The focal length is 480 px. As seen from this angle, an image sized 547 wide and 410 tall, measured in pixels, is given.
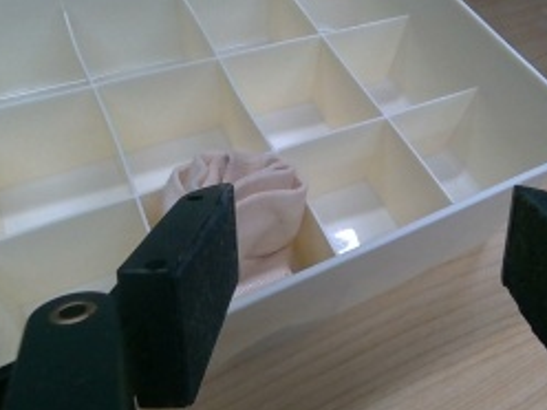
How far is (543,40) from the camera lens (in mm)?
340

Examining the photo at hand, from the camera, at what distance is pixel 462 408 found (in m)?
0.196

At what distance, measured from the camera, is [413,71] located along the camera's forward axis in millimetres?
273

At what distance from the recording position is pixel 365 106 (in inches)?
9.02

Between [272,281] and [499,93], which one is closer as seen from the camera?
[272,281]

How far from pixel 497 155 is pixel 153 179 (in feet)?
0.571

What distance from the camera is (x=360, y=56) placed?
0.272 meters

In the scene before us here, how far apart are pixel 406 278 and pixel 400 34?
5.66 inches

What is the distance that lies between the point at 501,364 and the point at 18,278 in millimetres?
203

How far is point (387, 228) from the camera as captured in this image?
9.39 inches

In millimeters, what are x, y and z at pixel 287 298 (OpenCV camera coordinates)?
(5, 29, 150)

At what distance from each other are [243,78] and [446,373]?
17.2cm

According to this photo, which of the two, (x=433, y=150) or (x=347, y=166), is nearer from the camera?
(x=347, y=166)

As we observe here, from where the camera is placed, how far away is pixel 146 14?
0.879 feet

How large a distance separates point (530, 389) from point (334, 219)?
0.118 meters

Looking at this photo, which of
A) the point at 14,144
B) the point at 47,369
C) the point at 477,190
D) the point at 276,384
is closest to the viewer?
the point at 47,369

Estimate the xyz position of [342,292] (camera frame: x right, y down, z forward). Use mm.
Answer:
(27, 33, 180)

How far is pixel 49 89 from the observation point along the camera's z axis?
0.900ft

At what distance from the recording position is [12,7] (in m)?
0.239

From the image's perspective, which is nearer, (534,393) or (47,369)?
(47,369)

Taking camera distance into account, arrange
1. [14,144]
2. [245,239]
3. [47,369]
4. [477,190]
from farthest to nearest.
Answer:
1. [477,190]
2. [14,144]
3. [245,239]
4. [47,369]

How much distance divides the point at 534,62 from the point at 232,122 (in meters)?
0.232

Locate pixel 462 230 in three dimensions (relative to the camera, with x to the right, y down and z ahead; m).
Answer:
(0.077, 0.010, 0.188)
